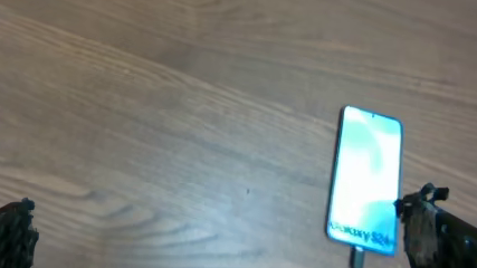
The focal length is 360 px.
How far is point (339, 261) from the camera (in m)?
0.374
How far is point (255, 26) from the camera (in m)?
0.475
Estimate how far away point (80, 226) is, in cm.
35.5
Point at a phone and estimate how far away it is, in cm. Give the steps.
Pixel: (361, 223)
Endpoints: (360, 246), (376, 114)
Span in the image = √((376 - 360)² + (246 - 114)²) = 133 px
Actual span ≈ 15.4 cm
Distance = focal length · actual span / span in the image = 360 · 15.4 / 133 = 41.7 cm
